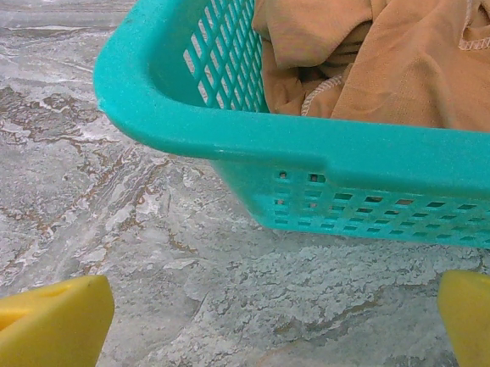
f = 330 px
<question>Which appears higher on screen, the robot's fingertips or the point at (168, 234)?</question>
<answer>the point at (168, 234)</answer>
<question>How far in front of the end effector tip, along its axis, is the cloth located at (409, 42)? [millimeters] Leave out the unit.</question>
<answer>82</answer>
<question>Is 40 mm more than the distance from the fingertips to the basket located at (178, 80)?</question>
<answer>no</answer>
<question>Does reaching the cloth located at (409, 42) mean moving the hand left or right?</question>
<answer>right</answer>
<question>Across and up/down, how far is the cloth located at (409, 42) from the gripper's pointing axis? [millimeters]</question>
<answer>right by 59, up by 59</answer>
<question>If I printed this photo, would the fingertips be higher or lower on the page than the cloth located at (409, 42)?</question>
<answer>lower</answer>
